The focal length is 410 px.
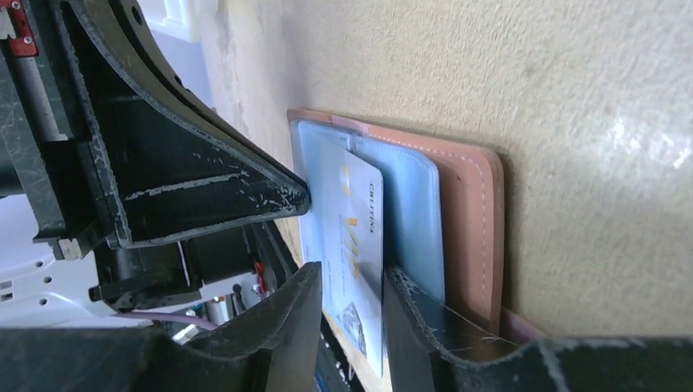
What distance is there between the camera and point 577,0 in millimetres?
65

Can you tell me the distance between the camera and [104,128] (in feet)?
0.51

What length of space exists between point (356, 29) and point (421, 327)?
0.10 metres

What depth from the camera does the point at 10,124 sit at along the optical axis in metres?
0.14

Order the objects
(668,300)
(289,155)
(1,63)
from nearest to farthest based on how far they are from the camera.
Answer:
(668,300) → (1,63) → (289,155)

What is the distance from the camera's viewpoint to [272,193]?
0.19 meters

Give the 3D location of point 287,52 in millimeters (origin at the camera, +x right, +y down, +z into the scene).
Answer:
(-31, -75, 214)

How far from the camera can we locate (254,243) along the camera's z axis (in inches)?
16.55

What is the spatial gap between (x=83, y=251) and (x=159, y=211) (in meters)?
0.03

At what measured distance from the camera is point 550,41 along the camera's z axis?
0.07 meters

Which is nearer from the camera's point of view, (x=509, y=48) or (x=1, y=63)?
(x=509, y=48)

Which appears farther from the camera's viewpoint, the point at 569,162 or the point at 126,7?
the point at 126,7

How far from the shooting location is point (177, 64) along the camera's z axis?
1.926ft

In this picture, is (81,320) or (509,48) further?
(81,320)

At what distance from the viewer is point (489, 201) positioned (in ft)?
0.30

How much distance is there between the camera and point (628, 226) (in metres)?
0.07

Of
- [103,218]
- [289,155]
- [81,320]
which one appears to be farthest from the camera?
[81,320]

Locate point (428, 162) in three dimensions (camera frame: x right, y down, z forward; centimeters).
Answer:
(2.2, -0.9, 10.6)

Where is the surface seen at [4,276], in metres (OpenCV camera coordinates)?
(-0.292, 0.068, 0.347)

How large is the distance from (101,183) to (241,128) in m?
0.26

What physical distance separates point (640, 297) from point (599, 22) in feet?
0.15

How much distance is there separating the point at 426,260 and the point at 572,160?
0.05 metres

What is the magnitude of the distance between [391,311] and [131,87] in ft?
0.41
